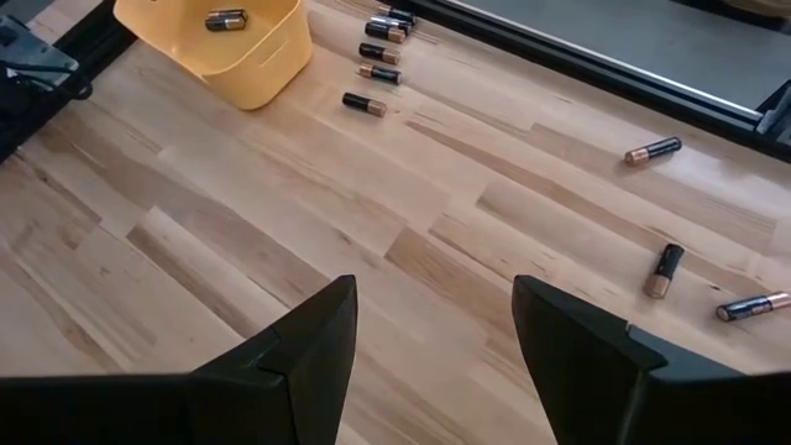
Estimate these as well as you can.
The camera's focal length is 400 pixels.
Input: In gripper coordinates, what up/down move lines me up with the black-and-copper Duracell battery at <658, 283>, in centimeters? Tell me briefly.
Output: Shift 10.8 centimeters down.
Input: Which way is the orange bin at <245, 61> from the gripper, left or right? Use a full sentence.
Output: In this image, the orange bin at <245, 61> sits on the gripper's left.
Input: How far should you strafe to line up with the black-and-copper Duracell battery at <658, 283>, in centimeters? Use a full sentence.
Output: Taken left-right from the claw, the black-and-copper Duracell battery at <658, 283> is located 20.2 centimeters to the right.
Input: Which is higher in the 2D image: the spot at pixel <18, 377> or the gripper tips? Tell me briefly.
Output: The gripper tips are higher in the 2D image.
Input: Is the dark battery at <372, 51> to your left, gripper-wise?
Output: Yep.
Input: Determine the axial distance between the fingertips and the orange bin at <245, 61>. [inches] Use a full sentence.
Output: The approach-axis offset between the TCP and the orange bin at <245, 61> is 13.0 inches.
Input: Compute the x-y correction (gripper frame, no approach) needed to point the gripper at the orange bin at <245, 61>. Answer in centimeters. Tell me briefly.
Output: It's 16.7 centimeters to the left and 6.7 centimeters up.
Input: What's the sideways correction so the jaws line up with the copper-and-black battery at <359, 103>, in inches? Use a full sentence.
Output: The side offset from the fingertips to the copper-and-black battery at <359, 103> works out to 2.4 inches to the left.
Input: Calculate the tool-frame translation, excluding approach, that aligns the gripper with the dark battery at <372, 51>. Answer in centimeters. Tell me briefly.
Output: Go 4.7 centimeters to the left and 8.0 centimeters up.
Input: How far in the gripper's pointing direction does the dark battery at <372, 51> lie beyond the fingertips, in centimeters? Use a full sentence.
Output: The axial distance from the jaws to the dark battery at <372, 51> is 41.5 centimeters.
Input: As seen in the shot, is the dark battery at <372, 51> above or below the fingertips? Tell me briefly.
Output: In the shot, the dark battery at <372, 51> is above the fingertips.
